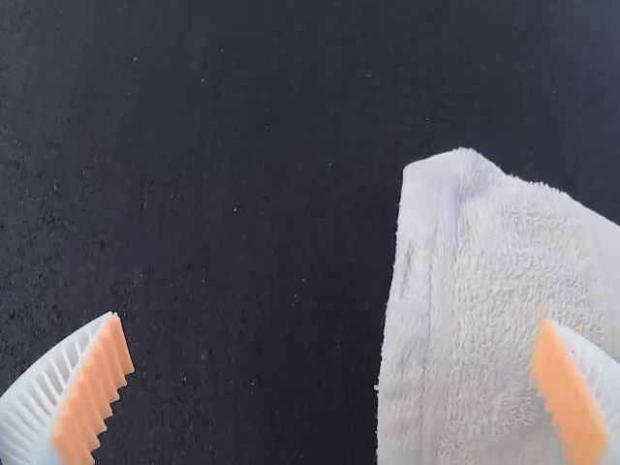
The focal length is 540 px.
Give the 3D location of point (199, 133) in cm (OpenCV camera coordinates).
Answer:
(-4.8, -3.9, 18.3)

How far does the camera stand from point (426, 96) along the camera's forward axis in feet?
0.680

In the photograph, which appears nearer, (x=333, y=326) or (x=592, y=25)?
(x=333, y=326)

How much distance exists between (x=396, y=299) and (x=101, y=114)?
12.7 cm

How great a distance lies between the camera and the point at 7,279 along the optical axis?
15.1cm

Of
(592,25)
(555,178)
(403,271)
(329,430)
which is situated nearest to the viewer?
(329,430)

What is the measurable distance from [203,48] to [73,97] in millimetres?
57

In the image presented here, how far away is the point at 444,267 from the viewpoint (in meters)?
0.173

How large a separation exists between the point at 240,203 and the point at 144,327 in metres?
0.052

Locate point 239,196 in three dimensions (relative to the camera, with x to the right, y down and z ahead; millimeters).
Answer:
(-32, -15, 177)

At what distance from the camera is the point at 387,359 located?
0.165 meters

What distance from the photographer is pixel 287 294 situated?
168 mm

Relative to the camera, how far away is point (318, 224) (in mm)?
179

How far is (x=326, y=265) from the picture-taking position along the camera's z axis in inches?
6.84

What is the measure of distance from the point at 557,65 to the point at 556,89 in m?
0.018

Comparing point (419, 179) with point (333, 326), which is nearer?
point (333, 326)

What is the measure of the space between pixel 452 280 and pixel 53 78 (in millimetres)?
174

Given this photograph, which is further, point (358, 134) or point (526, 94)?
point (526, 94)

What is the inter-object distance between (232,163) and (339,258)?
0.050m

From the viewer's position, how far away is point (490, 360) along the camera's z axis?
0.531 feet

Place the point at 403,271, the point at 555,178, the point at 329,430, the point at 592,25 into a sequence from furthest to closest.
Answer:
the point at 592,25
the point at 555,178
the point at 403,271
the point at 329,430

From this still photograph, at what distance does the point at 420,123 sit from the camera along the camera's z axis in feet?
0.661

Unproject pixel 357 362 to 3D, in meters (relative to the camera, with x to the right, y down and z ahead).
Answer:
(0.007, 0.038, 0.164)
